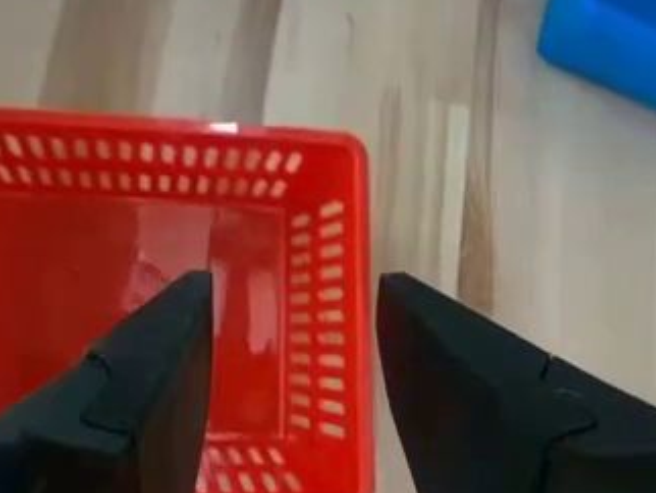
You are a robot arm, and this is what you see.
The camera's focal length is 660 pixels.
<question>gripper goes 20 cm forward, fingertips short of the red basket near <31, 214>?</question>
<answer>no</answer>
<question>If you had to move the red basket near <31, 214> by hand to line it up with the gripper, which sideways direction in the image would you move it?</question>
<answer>right</answer>
